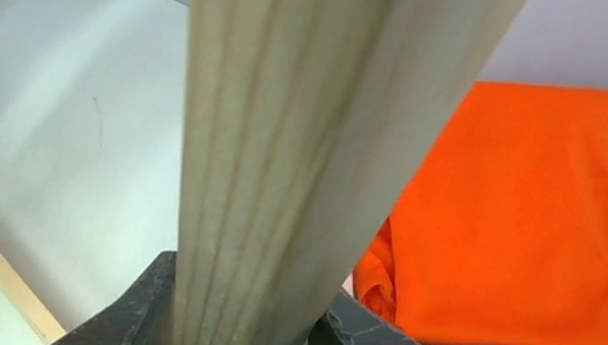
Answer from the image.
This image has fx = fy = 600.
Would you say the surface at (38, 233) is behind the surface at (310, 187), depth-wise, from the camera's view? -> Yes.
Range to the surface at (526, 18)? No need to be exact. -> The camera is 48 cm from the surface at (526, 18).
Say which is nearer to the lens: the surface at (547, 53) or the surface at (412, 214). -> Looks like the surface at (412, 214).
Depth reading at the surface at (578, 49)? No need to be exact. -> Roughly 48 cm from the viewpoint.
